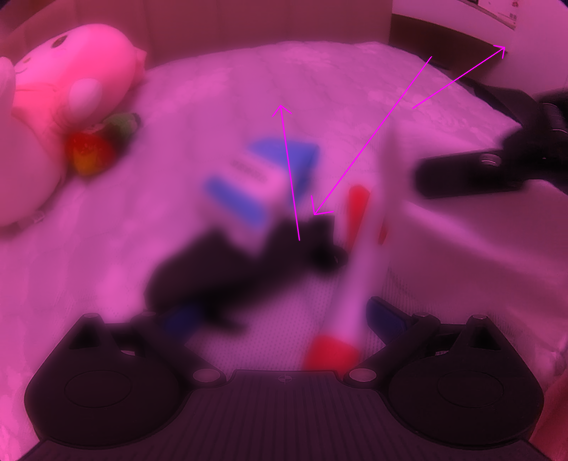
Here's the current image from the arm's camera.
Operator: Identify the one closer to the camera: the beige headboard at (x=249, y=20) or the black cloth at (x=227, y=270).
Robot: black cloth
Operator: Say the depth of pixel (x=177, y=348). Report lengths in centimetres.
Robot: 7.2
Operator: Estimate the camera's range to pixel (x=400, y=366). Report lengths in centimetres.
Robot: 6.6
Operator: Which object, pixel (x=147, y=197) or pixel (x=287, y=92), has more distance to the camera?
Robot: pixel (x=287, y=92)
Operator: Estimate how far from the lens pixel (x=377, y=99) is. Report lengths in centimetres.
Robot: 37.0
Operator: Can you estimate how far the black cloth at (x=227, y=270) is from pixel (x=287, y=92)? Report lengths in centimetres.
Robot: 32.8
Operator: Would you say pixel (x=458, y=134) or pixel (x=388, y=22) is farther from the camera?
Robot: pixel (x=388, y=22)
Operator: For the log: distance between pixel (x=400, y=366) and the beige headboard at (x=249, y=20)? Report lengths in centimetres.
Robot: 76.6
